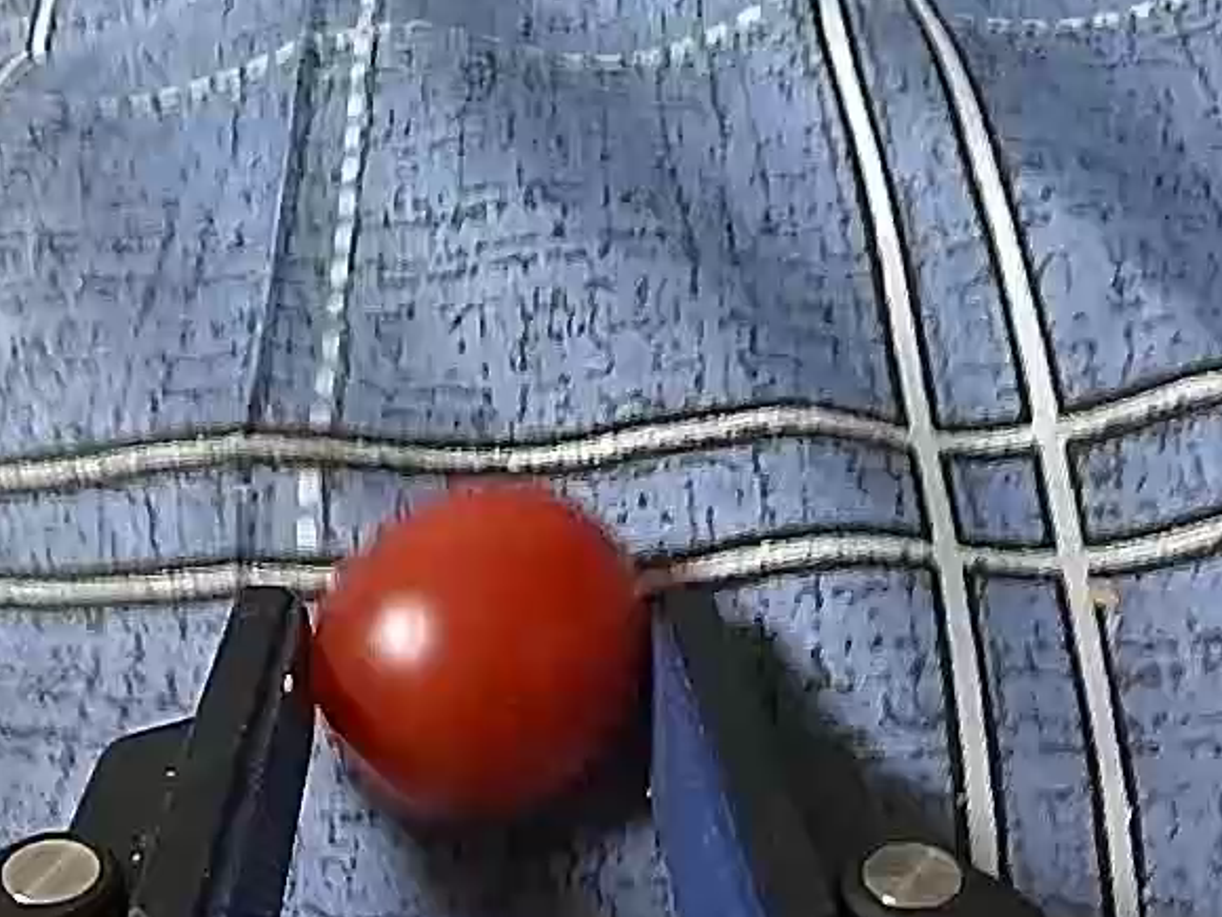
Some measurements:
Looking at the round glossy red tomato at pixel (479, 677) and the blue plaid tablecloth at pixel (1218, 142), the camera sits closer to the round glossy red tomato.
For the round glossy red tomato at pixel (479, 677), the width is 3cm.
